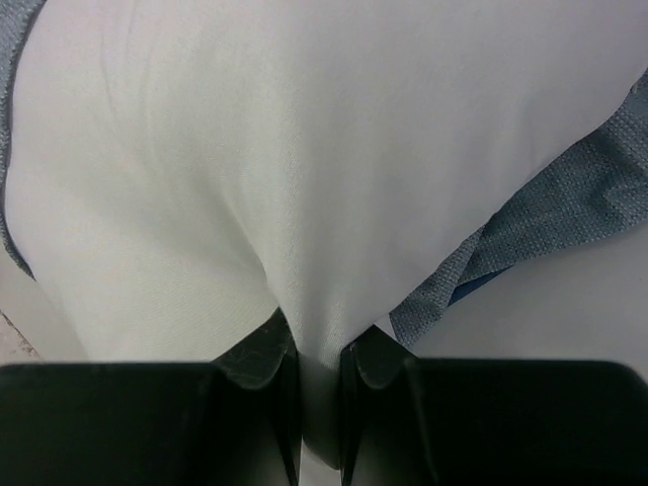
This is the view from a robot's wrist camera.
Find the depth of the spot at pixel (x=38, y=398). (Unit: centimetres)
3.3 centimetres
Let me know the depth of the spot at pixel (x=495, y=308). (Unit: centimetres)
24.5 centimetres
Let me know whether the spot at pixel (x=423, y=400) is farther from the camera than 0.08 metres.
no
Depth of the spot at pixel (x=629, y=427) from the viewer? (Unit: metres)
0.031 metres
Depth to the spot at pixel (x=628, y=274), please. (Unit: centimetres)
22.3 centimetres
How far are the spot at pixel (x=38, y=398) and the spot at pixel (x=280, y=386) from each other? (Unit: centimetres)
4.0 centimetres
